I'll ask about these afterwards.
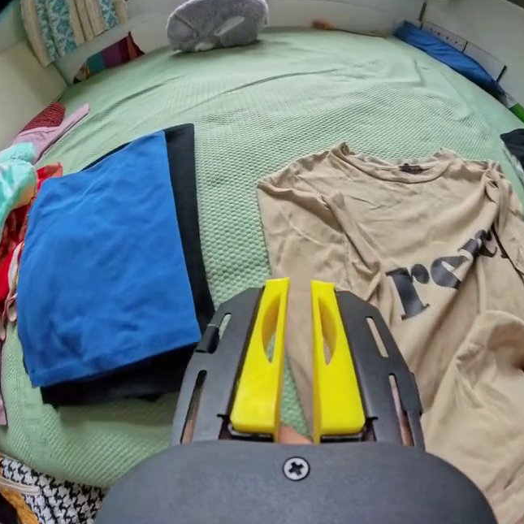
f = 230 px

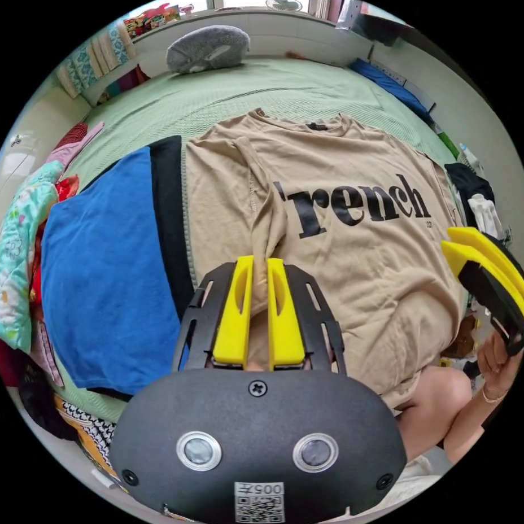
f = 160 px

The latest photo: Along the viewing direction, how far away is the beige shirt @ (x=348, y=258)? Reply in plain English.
That's 19.3 cm.

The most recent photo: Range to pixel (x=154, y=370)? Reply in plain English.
Around 11.5 cm.

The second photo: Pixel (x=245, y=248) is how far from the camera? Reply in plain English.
Looks like 18.8 cm.

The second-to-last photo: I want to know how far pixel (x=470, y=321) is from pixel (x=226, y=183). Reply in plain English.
They're about 37.6 cm apart.

